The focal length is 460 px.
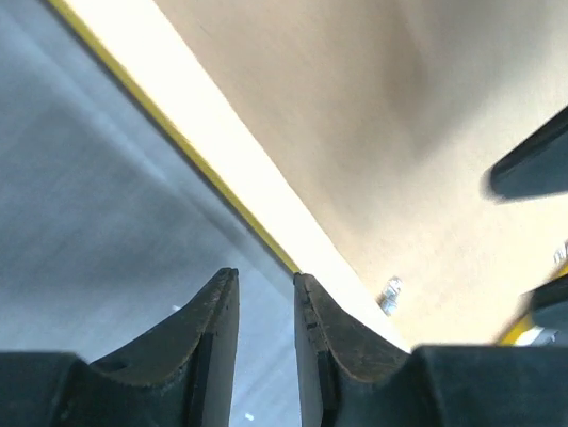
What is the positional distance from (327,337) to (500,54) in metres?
0.16

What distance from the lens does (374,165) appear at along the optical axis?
0.17 meters

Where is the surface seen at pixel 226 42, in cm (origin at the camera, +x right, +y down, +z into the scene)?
(-1.6, -4.6, 12.4)

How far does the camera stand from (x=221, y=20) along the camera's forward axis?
12.2 cm

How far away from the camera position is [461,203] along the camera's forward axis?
0.21 meters

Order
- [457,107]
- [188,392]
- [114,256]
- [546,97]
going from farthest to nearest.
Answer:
[546,97] > [457,107] > [114,256] > [188,392]

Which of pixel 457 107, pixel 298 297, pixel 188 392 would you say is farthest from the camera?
pixel 457 107

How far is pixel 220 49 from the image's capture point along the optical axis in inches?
4.87

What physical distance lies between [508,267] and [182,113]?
21.2 cm

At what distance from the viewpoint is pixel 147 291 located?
0.15 meters

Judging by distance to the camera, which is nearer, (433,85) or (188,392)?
(188,392)

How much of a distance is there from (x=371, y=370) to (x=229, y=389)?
5.9 centimetres

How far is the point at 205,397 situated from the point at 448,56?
0.501 ft

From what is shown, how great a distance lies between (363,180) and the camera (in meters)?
0.17

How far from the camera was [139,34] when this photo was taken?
11.1cm

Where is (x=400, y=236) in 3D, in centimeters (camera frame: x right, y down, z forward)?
(4.9, 1.0, 19.7)

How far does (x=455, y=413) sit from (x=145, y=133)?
0.12 metres

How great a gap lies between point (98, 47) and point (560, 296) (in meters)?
0.13

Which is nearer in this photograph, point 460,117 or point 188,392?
point 188,392

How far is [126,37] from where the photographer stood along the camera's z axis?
0.11 m

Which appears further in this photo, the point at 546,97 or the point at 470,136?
the point at 546,97

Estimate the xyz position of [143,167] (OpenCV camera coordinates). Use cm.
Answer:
(-4.2, -1.4, 13.6)

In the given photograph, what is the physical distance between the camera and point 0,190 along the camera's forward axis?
11.7 centimetres
